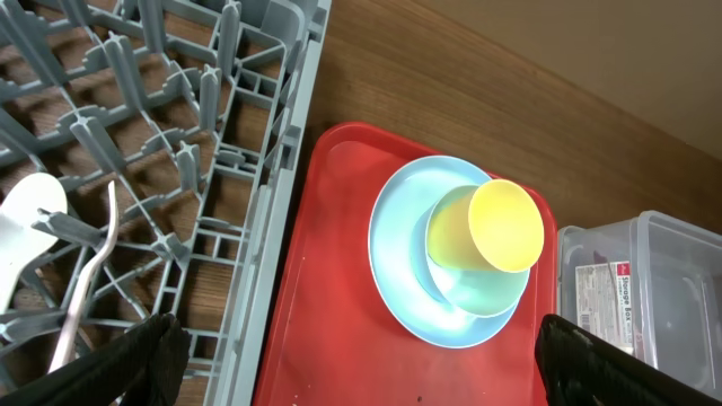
Robot gripper question: is the red tray at (344, 359) more than 50 cm from the fingertips in a straight line?
Answer:
No
Which direction should the gripper move sideways to line up with the white spoon at (36, 193)?
Answer:
Left
Which direction on screen, down or up, brings the red tray at (344, 359) to the white spoon at (36, 193)?
Answer:
Up
